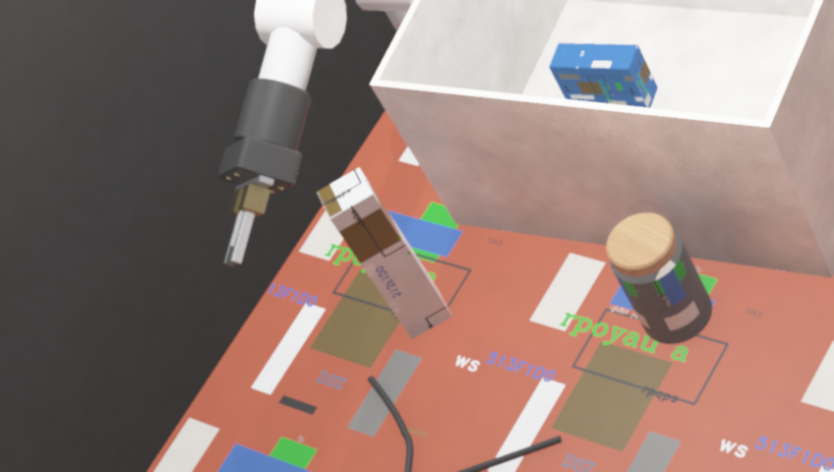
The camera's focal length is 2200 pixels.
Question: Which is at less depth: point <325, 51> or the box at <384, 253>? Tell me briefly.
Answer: The box at <384, 253> is closer.

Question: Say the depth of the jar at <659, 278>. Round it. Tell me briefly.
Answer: Roughly 1.9 m.

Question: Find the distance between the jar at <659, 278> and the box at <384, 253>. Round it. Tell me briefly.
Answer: It comes to 0.3 m.

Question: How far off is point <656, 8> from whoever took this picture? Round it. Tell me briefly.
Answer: 2.3 m.

